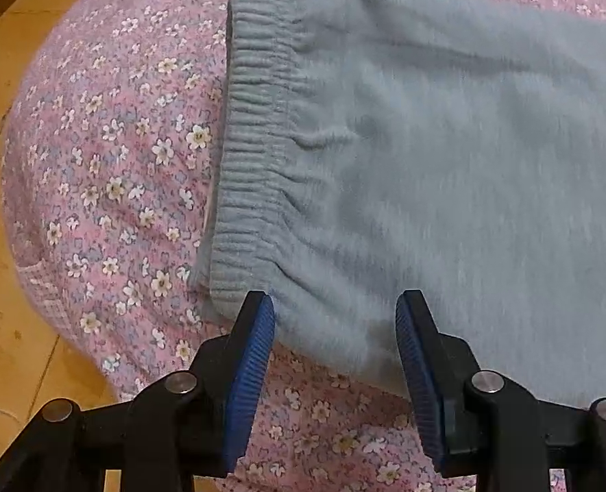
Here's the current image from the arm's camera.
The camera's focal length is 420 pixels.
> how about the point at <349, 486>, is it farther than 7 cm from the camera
yes
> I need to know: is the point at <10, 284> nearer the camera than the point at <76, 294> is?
no
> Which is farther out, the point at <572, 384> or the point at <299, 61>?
point at <299, 61>
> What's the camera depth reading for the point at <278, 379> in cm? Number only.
16.6
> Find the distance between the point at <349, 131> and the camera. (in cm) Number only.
16.2
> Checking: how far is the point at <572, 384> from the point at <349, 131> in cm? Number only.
13.1
